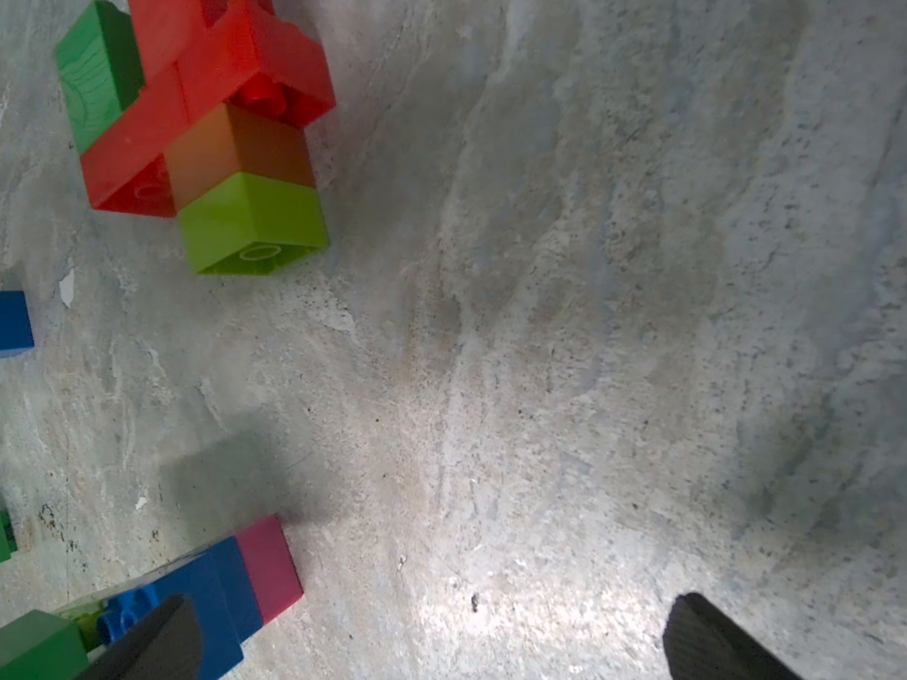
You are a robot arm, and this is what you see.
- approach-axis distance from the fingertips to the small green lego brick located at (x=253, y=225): 8 cm
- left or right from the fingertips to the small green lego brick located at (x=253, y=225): Left
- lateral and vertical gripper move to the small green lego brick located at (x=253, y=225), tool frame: Left by 5 cm, up by 5 cm
